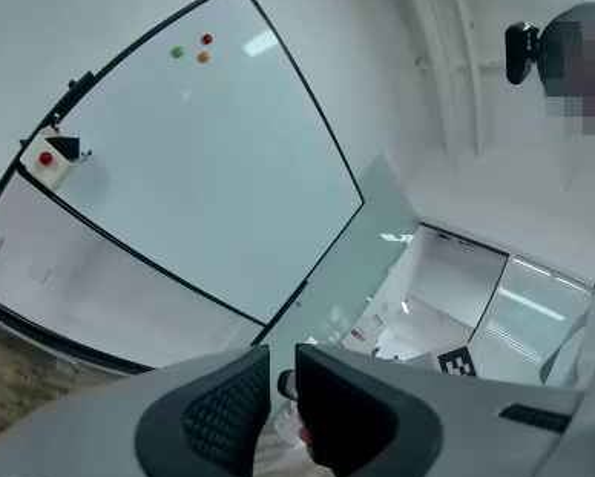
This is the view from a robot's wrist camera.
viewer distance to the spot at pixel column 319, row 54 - 119.8 cm.
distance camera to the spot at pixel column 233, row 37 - 59.0 cm.
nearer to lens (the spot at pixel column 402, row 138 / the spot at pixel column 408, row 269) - The spot at pixel column 402, row 138.
